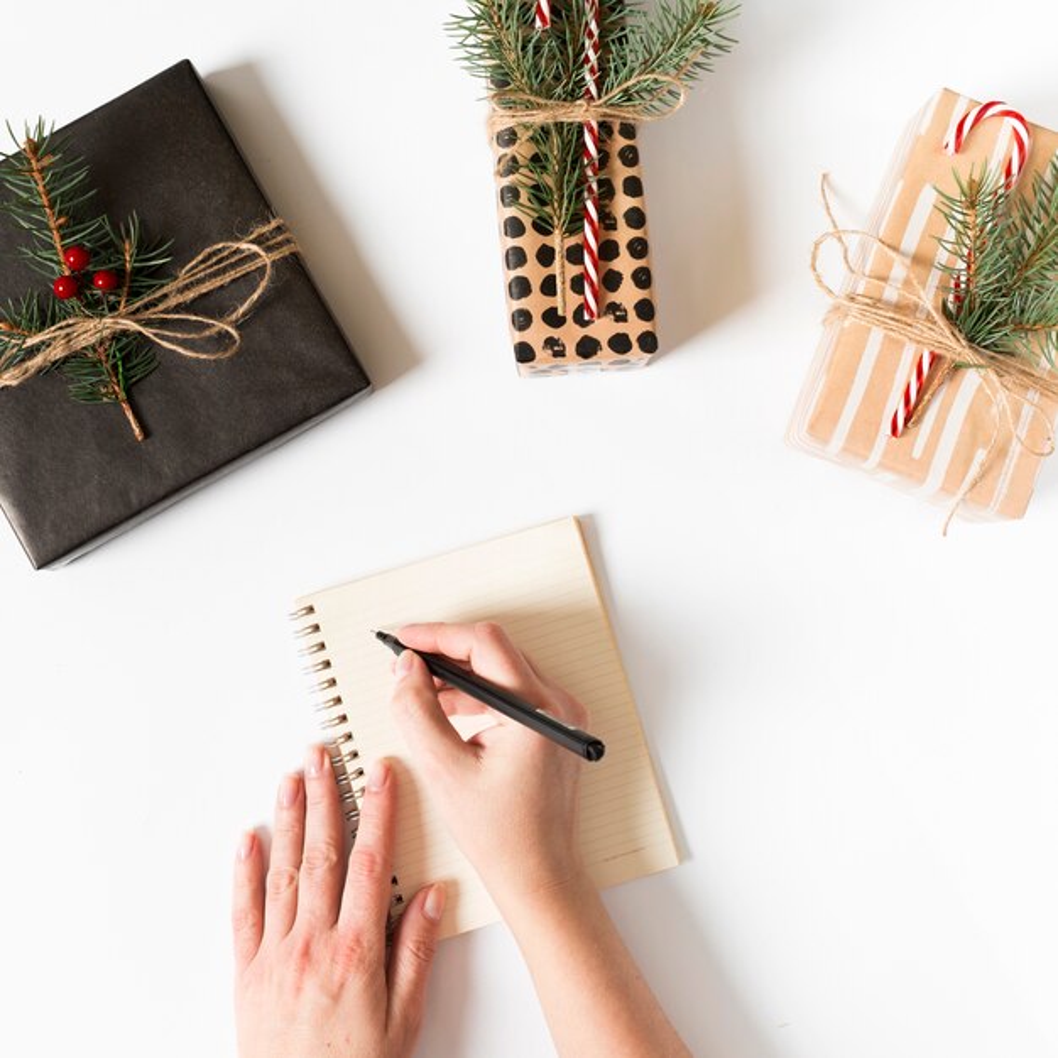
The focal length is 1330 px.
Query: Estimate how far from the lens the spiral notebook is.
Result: approx. 27.4 in
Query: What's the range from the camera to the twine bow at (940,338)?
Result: approx. 25.2 in
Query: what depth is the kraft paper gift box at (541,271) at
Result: approx. 25.6 in
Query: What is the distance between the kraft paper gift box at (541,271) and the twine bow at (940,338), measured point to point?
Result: approx. 7.7 in
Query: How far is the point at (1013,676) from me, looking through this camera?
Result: approx. 27.6 in
